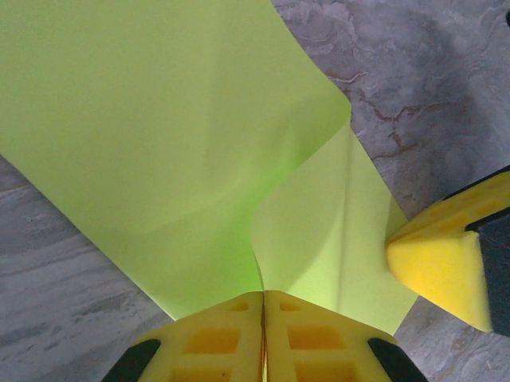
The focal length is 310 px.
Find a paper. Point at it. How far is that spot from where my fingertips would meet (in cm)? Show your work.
Where the fingertips would meet: pixel (263, 308), depth ≈ 9.3 cm
Paper: pixel (158, 118), depth ≈ 9.3 cm
Forward = object depth − fingertip depth = 9.3 − 9.3 = 0.0 cm
Right of the fingertips ≈ -3.1 cm
Down from the fingertips ≈ -5.7 cm
Distance = √(forward² + right² + down²) = √(0.0² + (-3.1)² + (-5.7)²) = 6.5 cm
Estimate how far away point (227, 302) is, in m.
0.08
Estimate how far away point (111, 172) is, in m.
0.09
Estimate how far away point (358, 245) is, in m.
0.13
